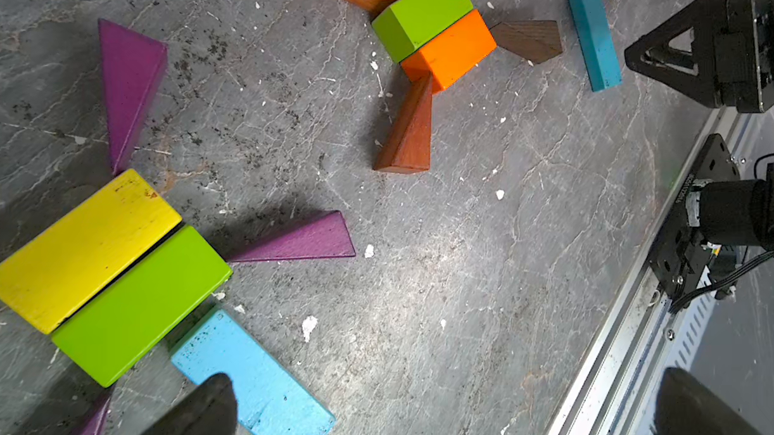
the green brick @ (107, 337) width = 2.9 cm
the green brick @ (107, 337) depth estimate = 17.0 cm
estimated 3D distance, the yellow brick @ (69, 263) to the green brick @ (107, 337) = 3.1 cm
